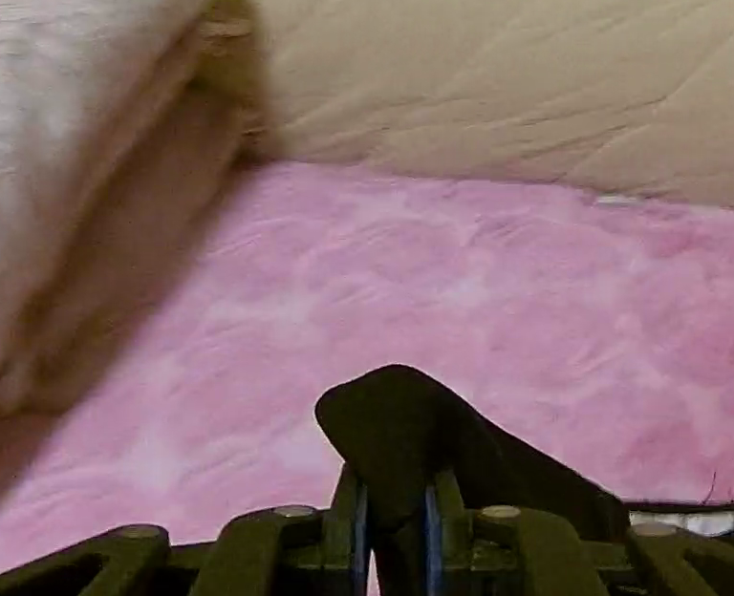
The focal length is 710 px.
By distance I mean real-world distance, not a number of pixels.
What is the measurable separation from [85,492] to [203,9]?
47.3 cm

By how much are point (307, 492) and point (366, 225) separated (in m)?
0.304

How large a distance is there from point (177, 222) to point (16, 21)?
0.893 ft

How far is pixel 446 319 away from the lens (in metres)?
0.579

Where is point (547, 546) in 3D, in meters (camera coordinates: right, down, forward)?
(0.024, 0.034, 0.091)

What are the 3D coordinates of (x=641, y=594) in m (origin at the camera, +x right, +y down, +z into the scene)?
(0.036, 0.039, 0.083)

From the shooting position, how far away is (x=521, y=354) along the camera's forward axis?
540 millimetres

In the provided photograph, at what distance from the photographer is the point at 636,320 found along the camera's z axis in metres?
0.548

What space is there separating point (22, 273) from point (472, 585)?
511mm

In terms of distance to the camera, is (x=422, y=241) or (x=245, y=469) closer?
(x=245, y=469)

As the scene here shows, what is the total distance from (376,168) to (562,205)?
0.669 ft

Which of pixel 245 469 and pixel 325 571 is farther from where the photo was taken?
pixel 245 469

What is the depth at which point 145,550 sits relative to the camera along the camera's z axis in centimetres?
8.9

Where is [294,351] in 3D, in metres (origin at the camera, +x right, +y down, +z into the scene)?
(-0.058, 0.043, 0.570)

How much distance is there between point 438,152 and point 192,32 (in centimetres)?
28.2

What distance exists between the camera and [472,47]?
65.9 centimetres

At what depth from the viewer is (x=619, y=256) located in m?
0.613

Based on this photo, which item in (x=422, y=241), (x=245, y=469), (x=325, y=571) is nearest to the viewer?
(x=325, y=571)

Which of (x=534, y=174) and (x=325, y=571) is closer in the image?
(x=325, y=571)

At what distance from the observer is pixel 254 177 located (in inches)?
30.54

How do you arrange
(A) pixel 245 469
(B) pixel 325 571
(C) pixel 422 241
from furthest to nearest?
(C) pixel 422 241, (A) pixel 245 469, (B) pixel 325 571

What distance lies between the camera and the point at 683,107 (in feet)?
2.081

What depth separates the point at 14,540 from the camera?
44.9 centimetres
